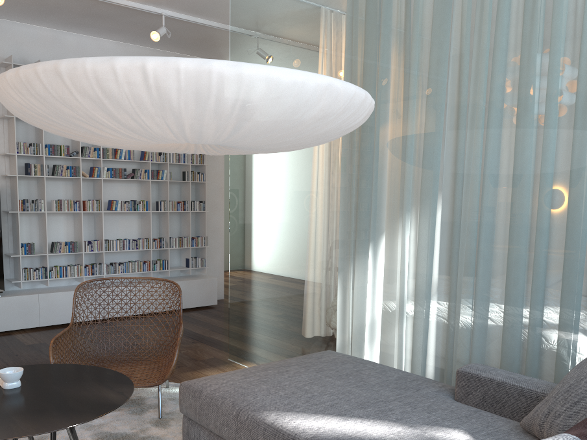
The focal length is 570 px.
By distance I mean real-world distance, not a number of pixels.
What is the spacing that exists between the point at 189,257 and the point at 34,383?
4076 mm

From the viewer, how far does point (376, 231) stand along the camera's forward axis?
3183 millimetres

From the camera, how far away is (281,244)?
3828 millimetres

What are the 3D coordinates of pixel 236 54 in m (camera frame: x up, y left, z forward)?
(1.17, 0.41, 4.19)

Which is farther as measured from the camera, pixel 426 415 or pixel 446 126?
pixel 446 126

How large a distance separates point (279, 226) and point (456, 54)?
5.21 feet

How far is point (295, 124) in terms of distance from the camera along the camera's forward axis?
6.54 feet

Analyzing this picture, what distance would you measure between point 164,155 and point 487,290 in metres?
4.29

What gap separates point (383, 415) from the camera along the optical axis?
6.91ft

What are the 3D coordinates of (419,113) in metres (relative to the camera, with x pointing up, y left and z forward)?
(0.54, -0.64, 2.96)

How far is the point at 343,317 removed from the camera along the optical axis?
11.1 feet

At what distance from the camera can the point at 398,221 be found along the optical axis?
3.06 metres

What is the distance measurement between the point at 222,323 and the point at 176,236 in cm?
138

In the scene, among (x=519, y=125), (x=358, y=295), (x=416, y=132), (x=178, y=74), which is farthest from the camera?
(x=358, y=295)

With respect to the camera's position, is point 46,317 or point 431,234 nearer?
point 431,234

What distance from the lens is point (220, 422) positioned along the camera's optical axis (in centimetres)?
230

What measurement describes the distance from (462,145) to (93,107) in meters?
1.71

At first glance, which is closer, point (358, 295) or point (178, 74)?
point (178, 74)

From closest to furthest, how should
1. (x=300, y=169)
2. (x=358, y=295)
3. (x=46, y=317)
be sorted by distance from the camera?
1. (x=358, y=295)
2. (x=300, y=169)
3. (x=46, y=317)

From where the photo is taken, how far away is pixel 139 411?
3241 mm

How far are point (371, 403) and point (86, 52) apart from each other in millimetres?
4888

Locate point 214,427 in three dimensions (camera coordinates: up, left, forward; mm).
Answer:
(-868, 332, 2340)

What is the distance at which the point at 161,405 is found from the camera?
3162 millimetres
